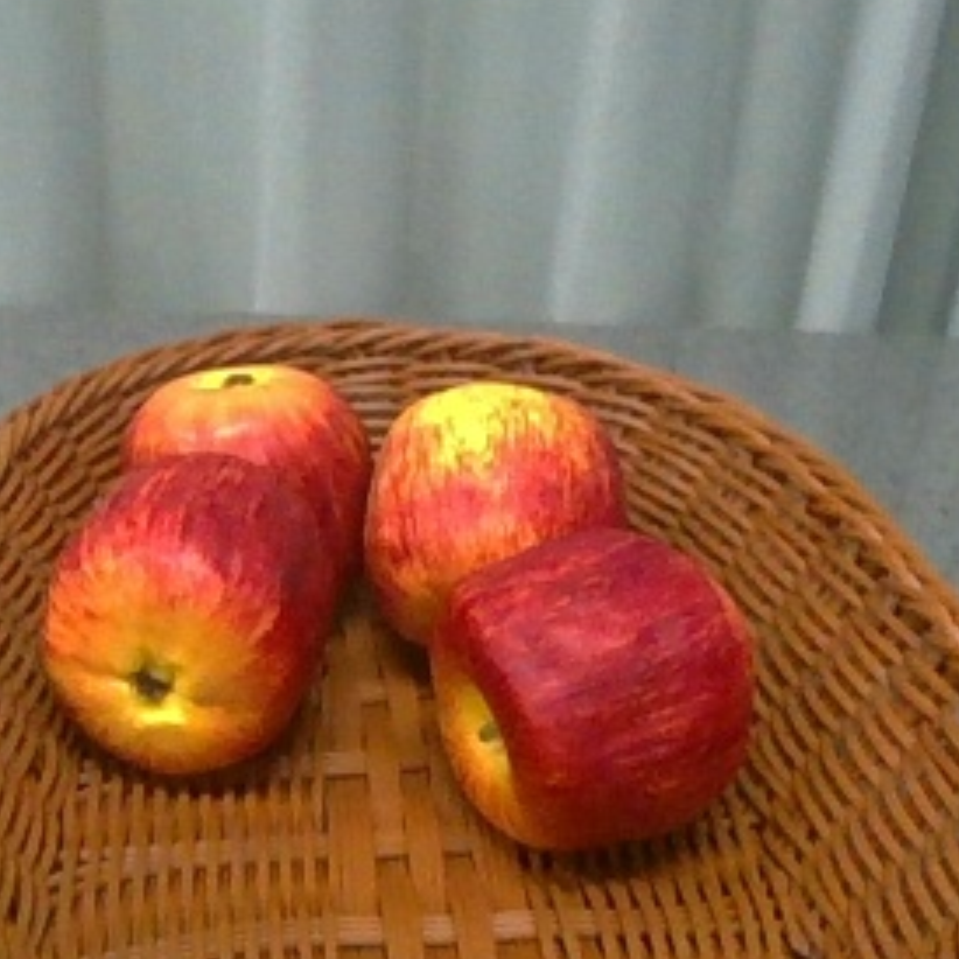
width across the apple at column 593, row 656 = 7 centimeters
